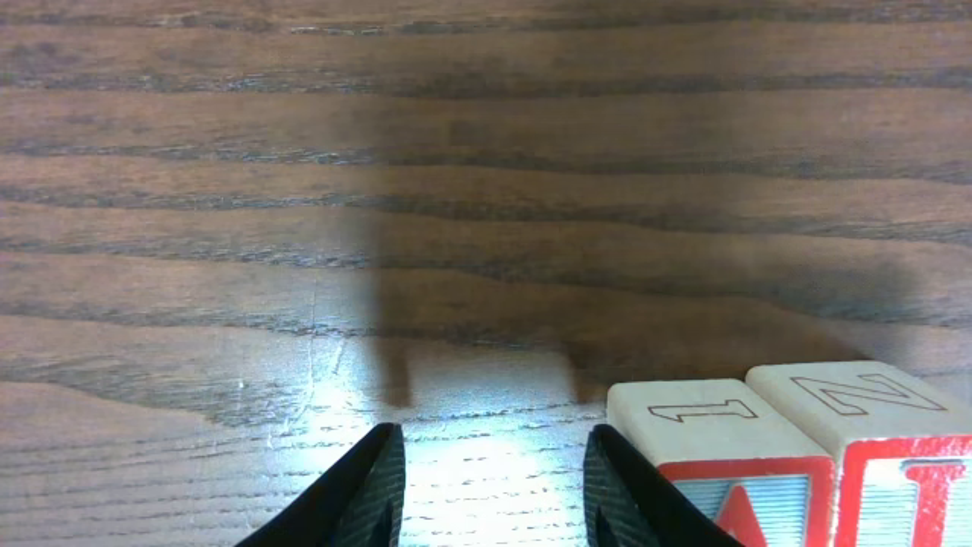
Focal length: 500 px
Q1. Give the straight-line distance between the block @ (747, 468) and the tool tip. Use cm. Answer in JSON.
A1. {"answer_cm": 4.6}

